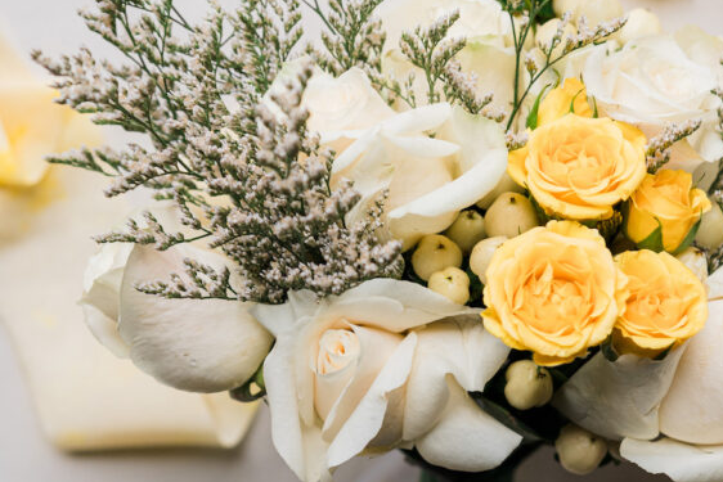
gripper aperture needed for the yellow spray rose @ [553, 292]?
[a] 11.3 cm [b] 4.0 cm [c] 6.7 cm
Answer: b
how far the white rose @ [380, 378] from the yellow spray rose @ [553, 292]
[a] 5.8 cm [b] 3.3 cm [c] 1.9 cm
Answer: a
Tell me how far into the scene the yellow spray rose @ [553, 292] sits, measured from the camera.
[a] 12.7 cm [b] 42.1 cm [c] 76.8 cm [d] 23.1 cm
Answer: b
